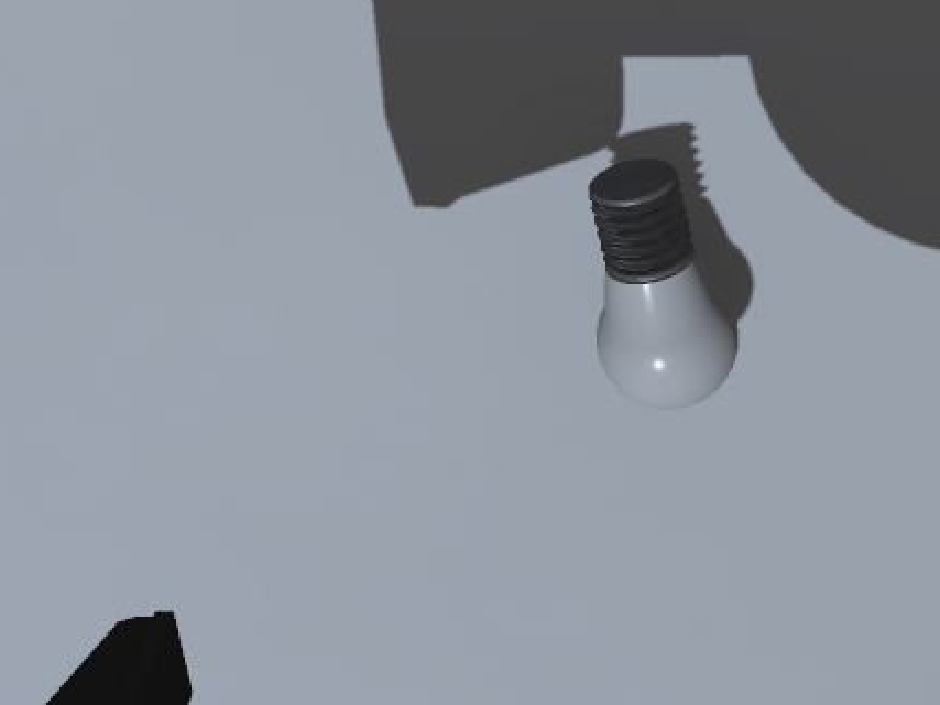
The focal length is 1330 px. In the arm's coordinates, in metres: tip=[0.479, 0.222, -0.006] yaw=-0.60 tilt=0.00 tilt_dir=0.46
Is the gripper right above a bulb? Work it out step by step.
Bulb: at (657, 291)
Going straight down, the gripper lands at: (647, 324)
Offset right in the image ≈ 0.002 m
Offset up in the image ≈ 0.005 m
Image right, in the arm's axes = (cos(yaw), sin(yaw)) = (cos(-0.60), sin(-0.60)) = (0.825, -0.565)
Image up, in the arm's axes = (-sin(yaw), cos(yaw)) = (0.565, 0.825)
Move = offset right × image right + offset up × image up = 0.002 × (0.825, -0.565) + 0.005 × (0.565, 0.825) = (0.004, 0.003) m
New position = tip + move = (0.479, 0.222) + (0.004, 0.003) = (0.483, 0.225) m
Distance to move = √(0.004² + 0.003²) = 0.005 m
Lined up (within 0.02 m)? 0.005 < 0.02, so yes
